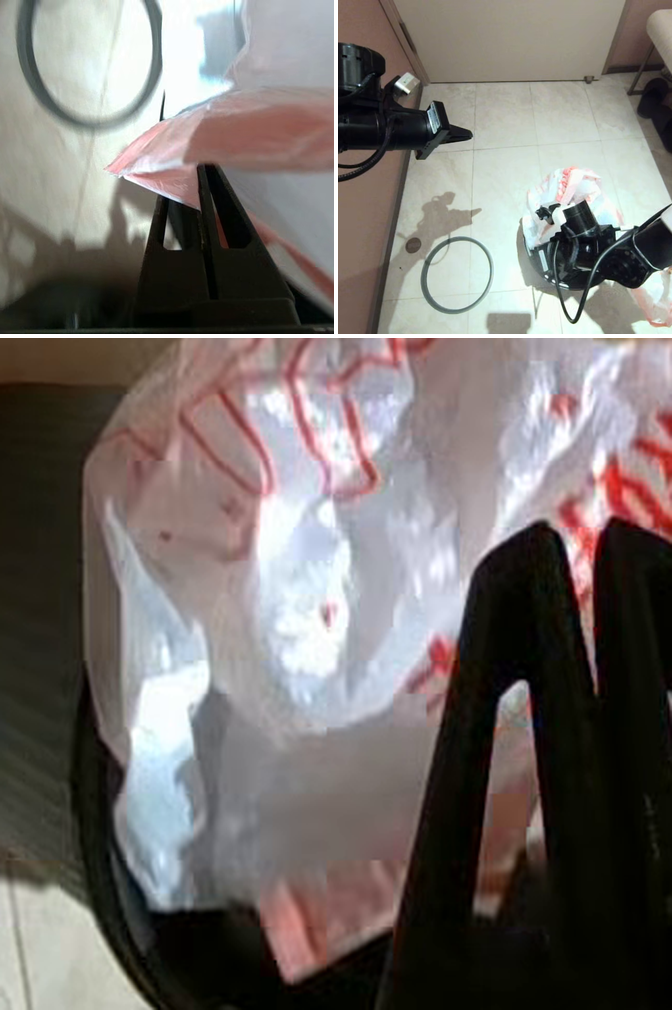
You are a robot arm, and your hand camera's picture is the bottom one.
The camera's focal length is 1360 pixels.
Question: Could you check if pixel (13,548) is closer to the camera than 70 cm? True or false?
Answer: true

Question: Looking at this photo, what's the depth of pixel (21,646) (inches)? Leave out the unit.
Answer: 18.0

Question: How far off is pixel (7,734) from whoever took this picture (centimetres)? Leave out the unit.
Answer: 46.3

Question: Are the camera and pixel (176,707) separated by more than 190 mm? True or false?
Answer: true

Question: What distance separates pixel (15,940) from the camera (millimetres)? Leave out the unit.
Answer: 723

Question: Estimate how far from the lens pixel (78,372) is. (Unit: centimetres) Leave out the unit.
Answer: 67.7

